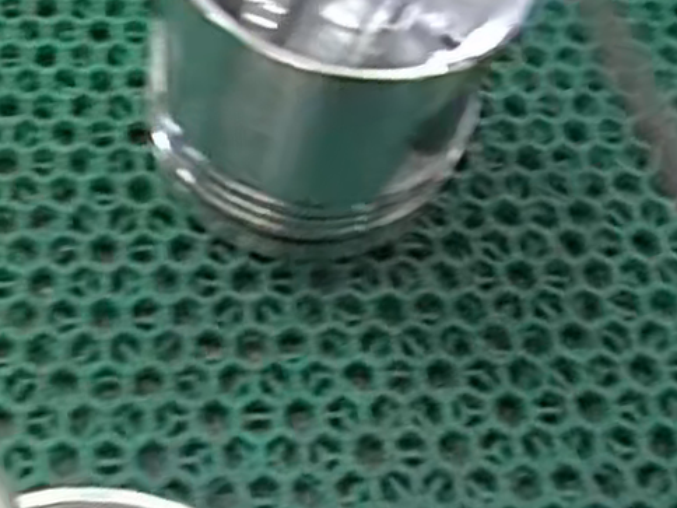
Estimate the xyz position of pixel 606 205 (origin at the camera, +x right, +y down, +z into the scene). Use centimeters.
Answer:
(8.1, -1.5, 34.0)

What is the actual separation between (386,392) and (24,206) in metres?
0.119

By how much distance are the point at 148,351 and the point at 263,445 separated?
0.041 meters

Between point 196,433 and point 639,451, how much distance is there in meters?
0.123

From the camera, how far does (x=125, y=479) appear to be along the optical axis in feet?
0.891

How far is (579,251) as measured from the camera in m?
0.333

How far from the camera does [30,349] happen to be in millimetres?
281

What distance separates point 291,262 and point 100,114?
78 mm

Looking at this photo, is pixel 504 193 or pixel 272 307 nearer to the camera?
pixel 272 307

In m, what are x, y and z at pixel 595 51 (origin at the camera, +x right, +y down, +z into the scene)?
(0.085, -0.069, 0.370)

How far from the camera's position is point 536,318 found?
320 millimetres

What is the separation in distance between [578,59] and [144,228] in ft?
0.529

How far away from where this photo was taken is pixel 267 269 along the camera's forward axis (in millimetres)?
308

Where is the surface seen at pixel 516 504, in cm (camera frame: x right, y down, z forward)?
(4.6, 6.7, 29.2)

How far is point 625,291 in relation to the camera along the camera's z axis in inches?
12.95

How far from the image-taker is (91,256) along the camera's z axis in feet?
0.978

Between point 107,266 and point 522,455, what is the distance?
12.8 cm

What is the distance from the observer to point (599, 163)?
0.348 m

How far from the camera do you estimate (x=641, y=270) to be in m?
0.334
